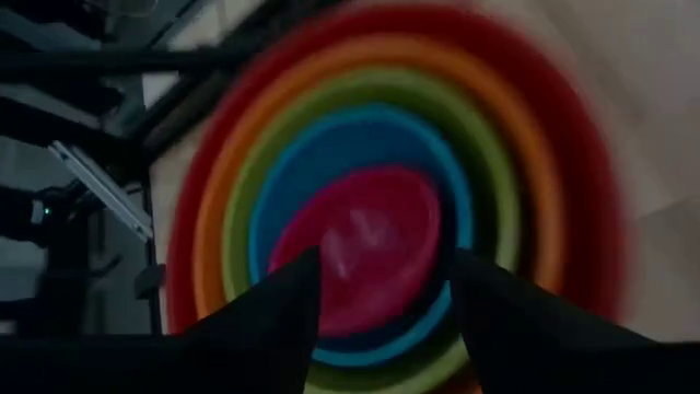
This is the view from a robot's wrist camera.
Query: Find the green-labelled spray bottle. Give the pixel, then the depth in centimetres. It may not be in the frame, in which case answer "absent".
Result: absent
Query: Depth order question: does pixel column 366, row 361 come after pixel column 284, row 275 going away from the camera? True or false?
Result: True.
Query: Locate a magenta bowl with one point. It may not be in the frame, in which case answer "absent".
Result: column 366, row 257
